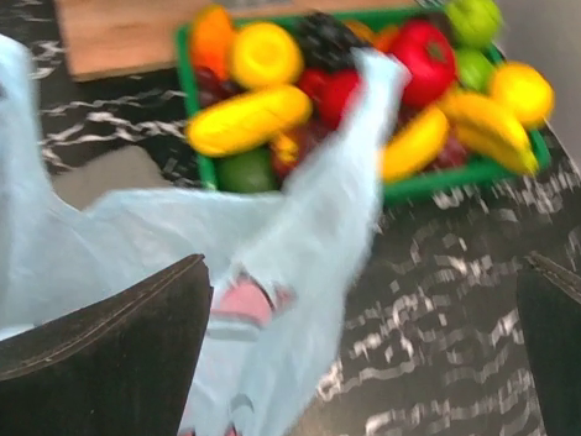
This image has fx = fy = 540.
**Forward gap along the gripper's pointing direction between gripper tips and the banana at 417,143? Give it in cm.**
30.5 centimetres

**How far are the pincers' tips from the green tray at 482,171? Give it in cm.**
44.3 centimetres

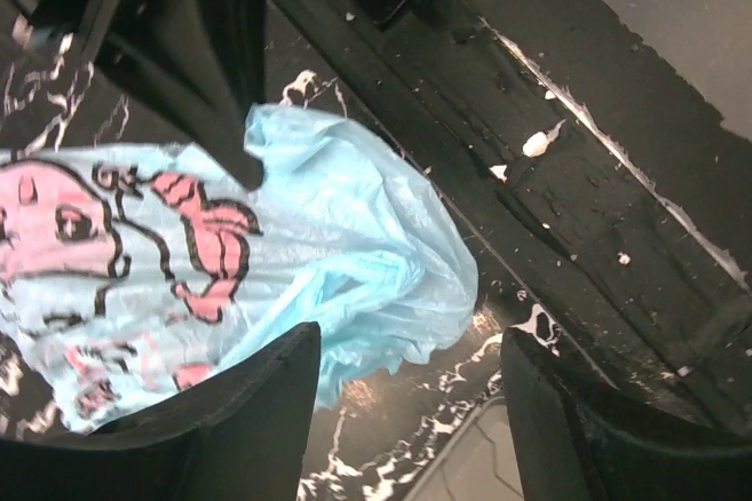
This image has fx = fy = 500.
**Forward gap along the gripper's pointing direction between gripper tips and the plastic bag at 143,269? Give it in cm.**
8.8 centimetres

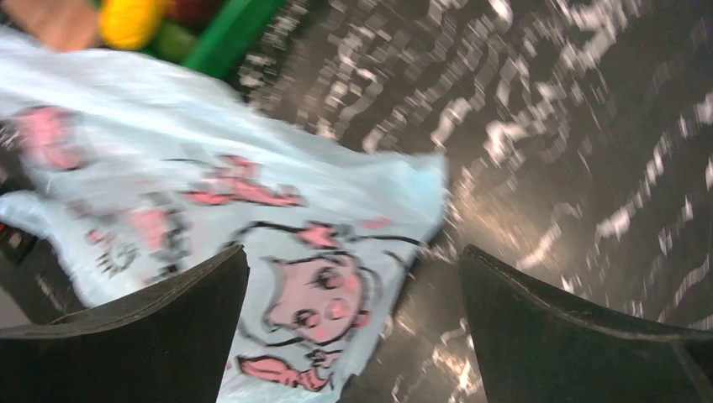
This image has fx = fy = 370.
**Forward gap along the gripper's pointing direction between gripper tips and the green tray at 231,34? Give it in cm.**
34.4 centimetres

